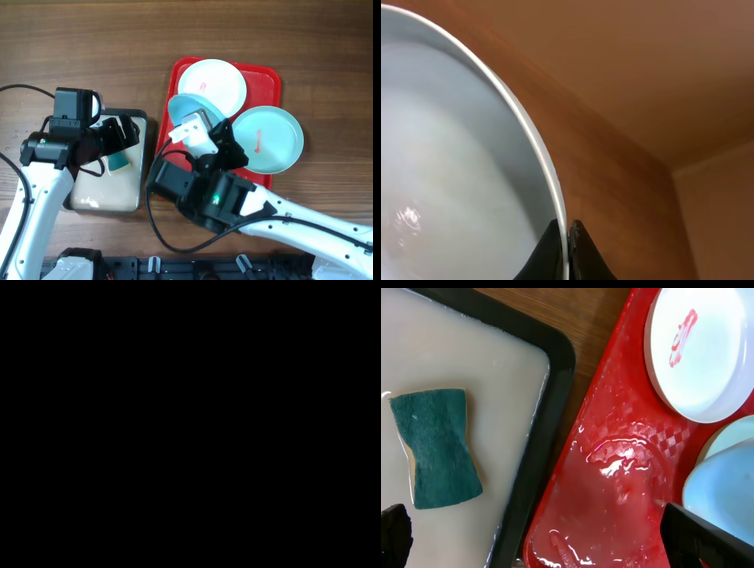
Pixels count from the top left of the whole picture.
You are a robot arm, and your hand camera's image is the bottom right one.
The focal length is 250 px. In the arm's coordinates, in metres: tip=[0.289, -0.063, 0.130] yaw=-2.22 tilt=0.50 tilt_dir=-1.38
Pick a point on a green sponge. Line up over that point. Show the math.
Green sponge: at (438, 446)
Spot straight below the gripper: (484, 453)
Error right in the picture ≈ -0.037 m
Error up in the picture ≈ 0.011 m
Picture right, in the arm's axes = (cos(yaw), sin(yaw)) = (cos(-2.22), sin(-2.22)) = (-0.605, -0.797)
Picture up, in the arm's axes = (-sin(yaw), cos(yaw)) = (0.797, -0.605)
Move = error right × picture right + error up × picture up = -0.037 × (-0.605, -0.797) + 0.011 × (0.797, -0.605) = (0.031, 0.023) m
New position = tip + move = (0.289, -0.063) + (0.031, 0.023) = (0.320, -0.040) m
Distance to move = √(0.031² + 0.023²) = 0.039 m
Already lined up (within 0.02 m)? 0.039 ≥ 0.02, so no
